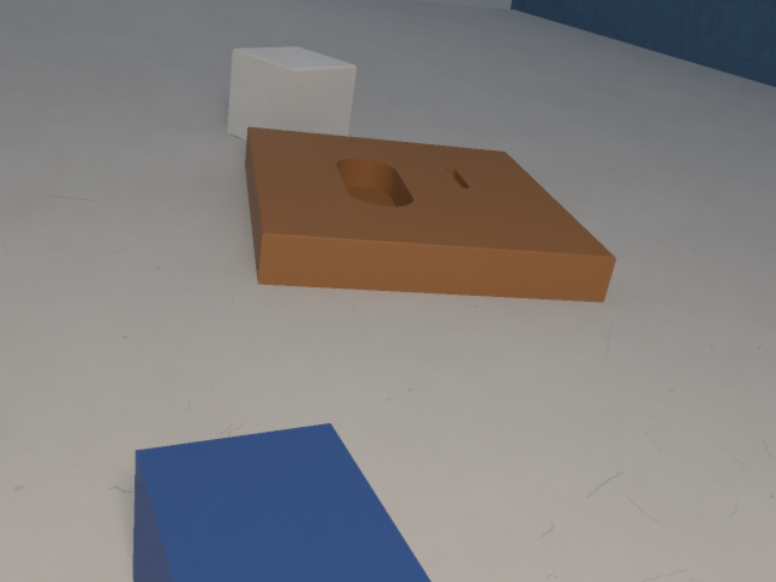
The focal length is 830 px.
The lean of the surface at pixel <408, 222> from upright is 90 degrees.
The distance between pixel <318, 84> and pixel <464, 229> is 14 cm.
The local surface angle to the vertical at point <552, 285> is 0 degrees.
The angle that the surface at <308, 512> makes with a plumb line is 90 degrees.
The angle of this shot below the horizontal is 25 degrees.
